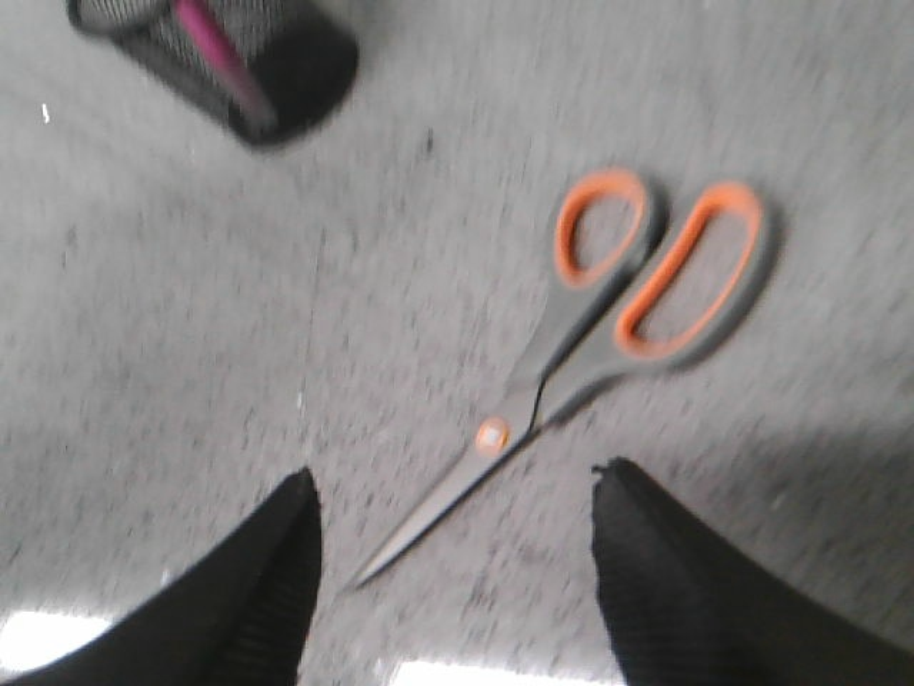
After a 90 millimetres push forward along its pointing axis, is the end effector still shy of the scissors located at (586, 343)?
a) Yes b) No

a) Yes

can u tell if the scissors located at (586, 343) is left or right of gripper
a) left b) right

b) right

